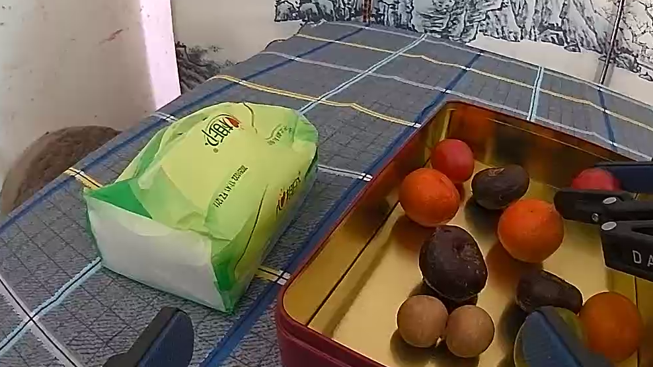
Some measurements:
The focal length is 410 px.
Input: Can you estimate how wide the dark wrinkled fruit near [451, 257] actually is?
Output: 3.9 cm.
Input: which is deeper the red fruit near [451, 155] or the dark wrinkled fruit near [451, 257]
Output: The red fruit.
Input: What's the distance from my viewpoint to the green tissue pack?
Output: 17.8 cm.
